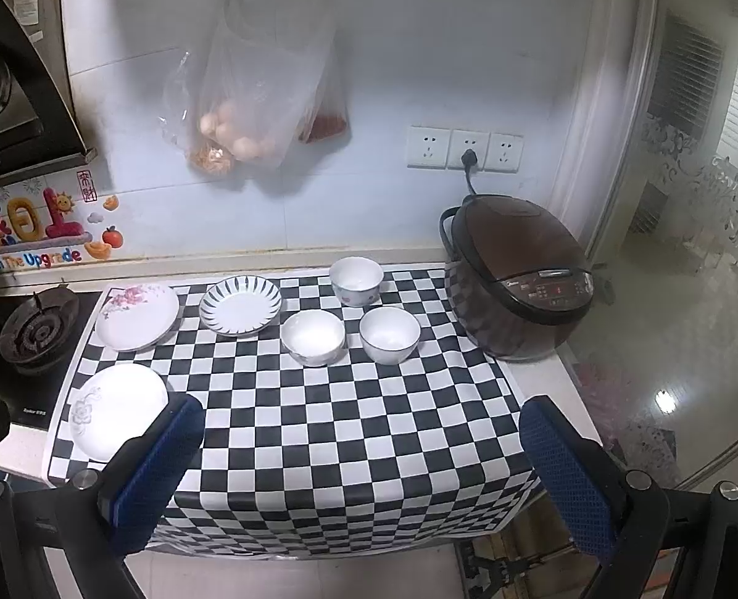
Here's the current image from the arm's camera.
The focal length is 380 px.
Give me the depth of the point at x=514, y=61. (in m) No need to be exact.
Its depth is about 0.63 m.

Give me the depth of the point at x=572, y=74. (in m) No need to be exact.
Its depth is about 0.65 m.

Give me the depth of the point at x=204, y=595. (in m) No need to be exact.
Its depth is about 0.87 m.

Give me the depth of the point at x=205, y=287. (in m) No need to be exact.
Its depth is about 0.83 m.

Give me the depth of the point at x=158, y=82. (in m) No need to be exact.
Its depth is about 0.57 m.

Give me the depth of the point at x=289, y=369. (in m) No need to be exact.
Its depth is about 0.68 m.

